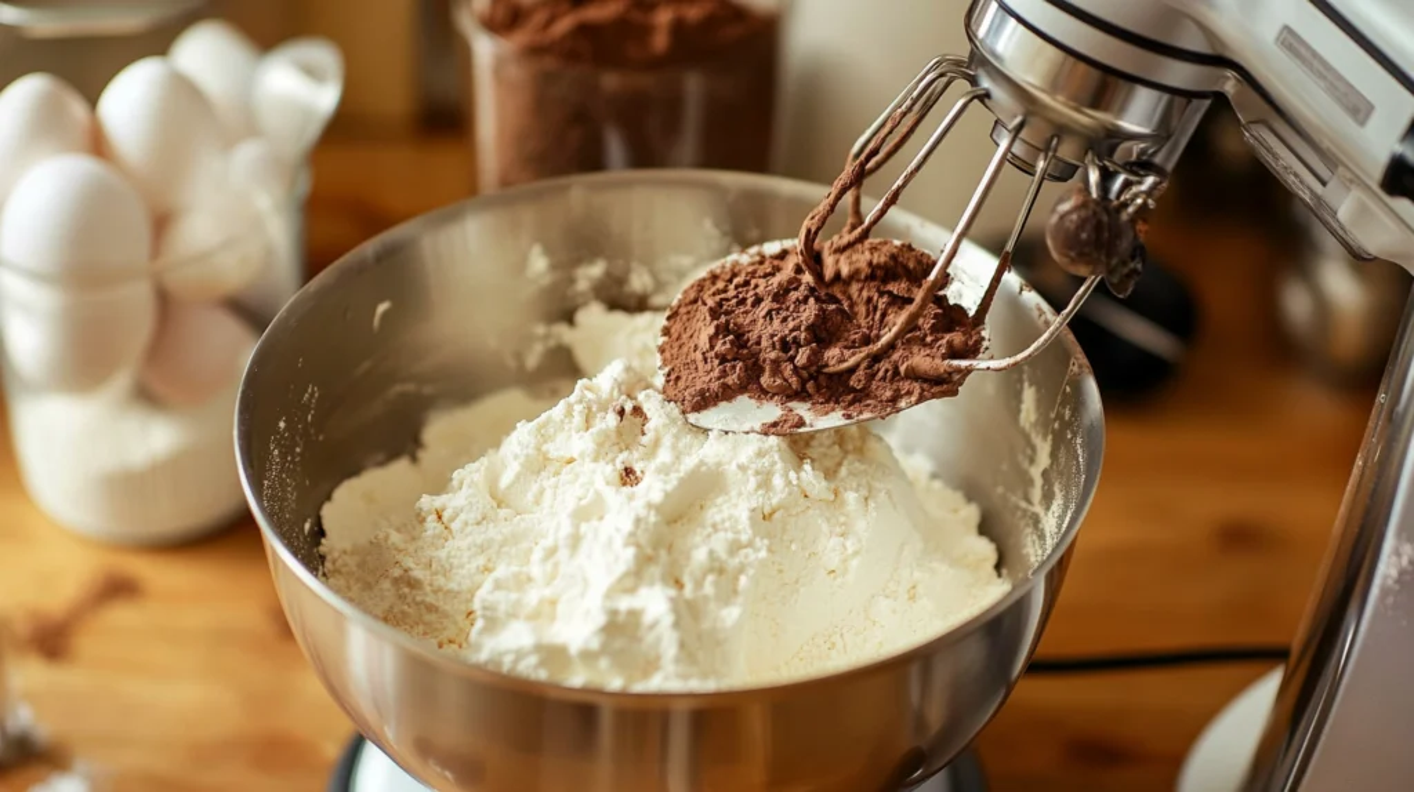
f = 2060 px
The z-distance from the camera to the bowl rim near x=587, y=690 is 19.4 inches.
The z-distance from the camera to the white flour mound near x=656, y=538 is 21.8 inches.
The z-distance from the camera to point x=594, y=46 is 31.4 inches.
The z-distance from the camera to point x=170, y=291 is 28.5 inches.
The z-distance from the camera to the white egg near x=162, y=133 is 27.7 inches.
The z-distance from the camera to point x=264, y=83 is 31.2 inches.
